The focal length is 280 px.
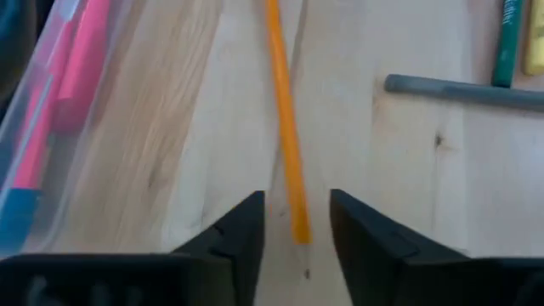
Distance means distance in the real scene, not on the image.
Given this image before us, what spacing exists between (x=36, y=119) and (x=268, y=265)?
0.122 meters

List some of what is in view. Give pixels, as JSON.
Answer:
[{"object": "clear box", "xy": [51, 110]}]

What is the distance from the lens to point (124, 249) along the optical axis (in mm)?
117

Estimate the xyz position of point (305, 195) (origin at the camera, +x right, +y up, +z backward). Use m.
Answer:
(0.014, -0.018, -0.125)

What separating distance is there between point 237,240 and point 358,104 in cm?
10.0

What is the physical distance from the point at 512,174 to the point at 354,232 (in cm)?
10.3

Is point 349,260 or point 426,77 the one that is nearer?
point 349,260

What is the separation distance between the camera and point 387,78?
0.142m

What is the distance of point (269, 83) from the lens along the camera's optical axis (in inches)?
5.56

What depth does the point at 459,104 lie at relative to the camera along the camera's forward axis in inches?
5.49

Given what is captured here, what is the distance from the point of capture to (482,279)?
0.038m

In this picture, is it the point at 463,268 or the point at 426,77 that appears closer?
the point at 463,268

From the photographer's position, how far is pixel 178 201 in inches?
4.86

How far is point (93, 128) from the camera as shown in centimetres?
13.3

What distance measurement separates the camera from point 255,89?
140mm

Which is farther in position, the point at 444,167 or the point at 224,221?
the point at 444,167

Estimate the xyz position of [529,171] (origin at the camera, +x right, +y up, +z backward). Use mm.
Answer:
(122, -7, -130)

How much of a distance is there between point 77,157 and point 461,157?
18.2 cm
